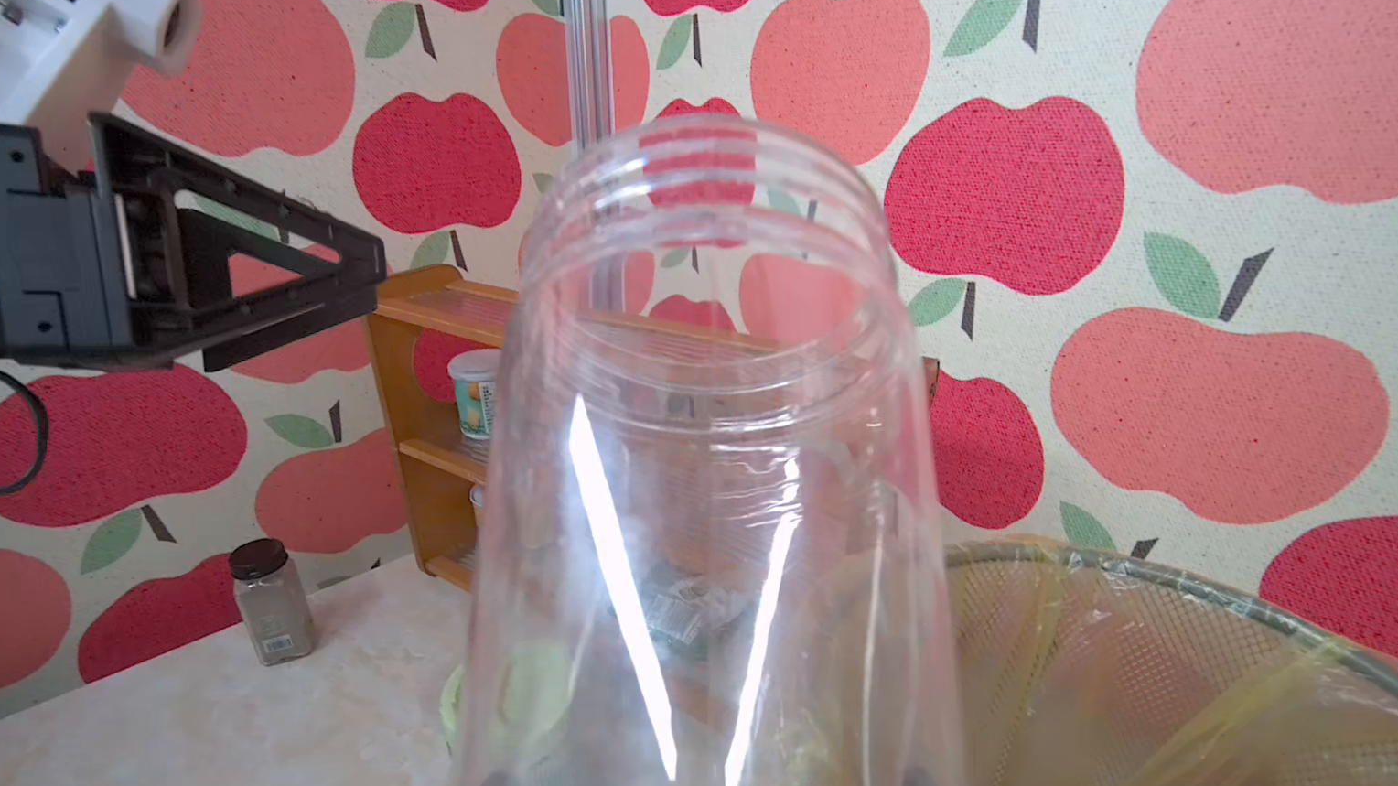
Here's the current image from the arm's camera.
**Question:** How long is the small jar at (263, 574) in reality?
(1) 54 mm
(2) 478 mm
(3) 231 mm
(4) 112 mm
**Answer:** 4

